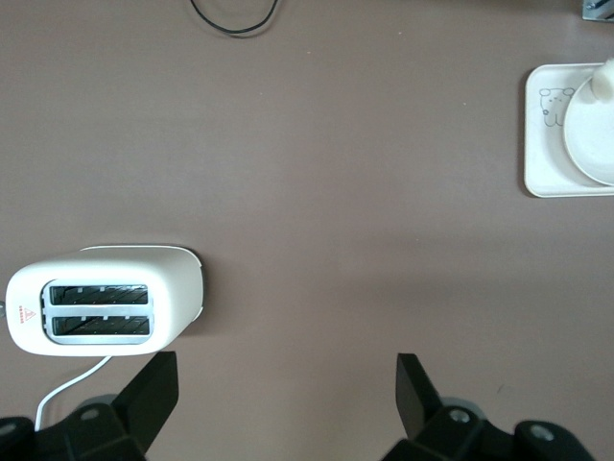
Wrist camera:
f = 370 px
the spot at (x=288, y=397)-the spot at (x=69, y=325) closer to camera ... The spot at (x=69, y=325).
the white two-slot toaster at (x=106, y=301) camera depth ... 540 millimetres.
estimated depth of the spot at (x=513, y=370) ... 672 millimetres.
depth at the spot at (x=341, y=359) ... 664 millimetres.
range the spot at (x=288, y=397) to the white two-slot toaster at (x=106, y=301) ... 348 millimetres.
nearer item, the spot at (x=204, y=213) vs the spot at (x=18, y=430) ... The spot at (x=18, y=430).
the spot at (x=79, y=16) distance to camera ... 606 millimetres.
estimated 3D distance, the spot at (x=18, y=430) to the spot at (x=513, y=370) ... 754 millimetres.
